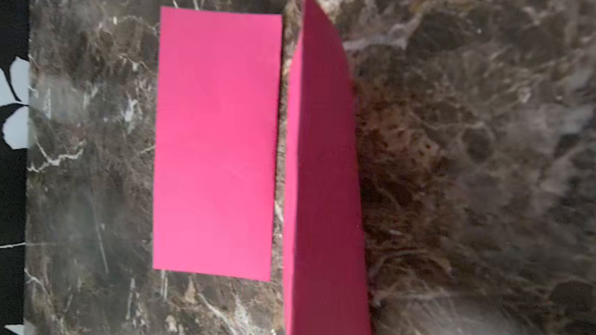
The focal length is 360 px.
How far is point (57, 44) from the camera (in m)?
0.436
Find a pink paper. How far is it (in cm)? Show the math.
Pixel: (220, 51)
Endpoints: (156, 141), (274, 146)
Size in pixels = sqrt((274 - 156)^2 + (146 - 141)^2) = 118 px
True size: about 5.9 cm
Depth = focal length * true size / size in pixels = 360 * 5.9 / 118 = 18.0 cm
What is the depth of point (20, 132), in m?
0.604
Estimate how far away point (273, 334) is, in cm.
18.1
